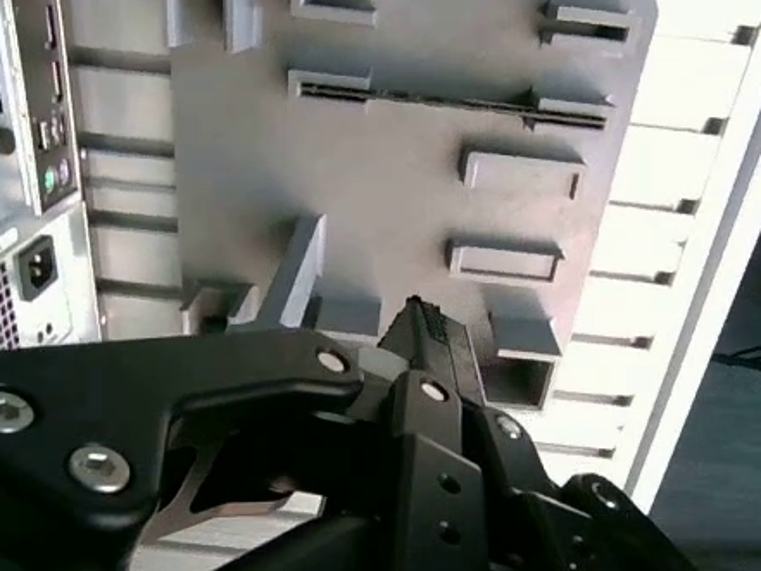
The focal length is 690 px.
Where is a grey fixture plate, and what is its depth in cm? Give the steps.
Pixel: (425, 190)
Endpoints: (173, 74), (608, 191)
Span in pixels = sqrt((608 - 173)^2 + (191 - 74)^2) = 450 px
Real span ≈ 21.7 cm
Depth = focal length * real span / span in pixels = 690 * 21.7 / 450 = 33.3 cm
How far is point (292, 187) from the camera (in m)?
0.34
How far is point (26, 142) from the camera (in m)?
0.29
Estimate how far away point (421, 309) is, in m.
0.17
